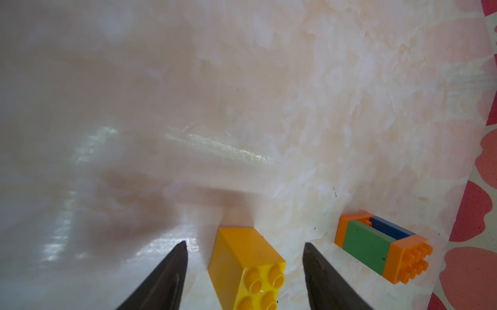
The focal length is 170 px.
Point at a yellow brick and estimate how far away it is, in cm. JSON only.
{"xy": [247, 265], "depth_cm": 9.8}
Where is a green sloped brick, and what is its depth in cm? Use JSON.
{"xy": [366, 244], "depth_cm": 17.4}
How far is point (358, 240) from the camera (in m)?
0.181
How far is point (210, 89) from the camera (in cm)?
10.6
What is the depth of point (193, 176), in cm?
11.0
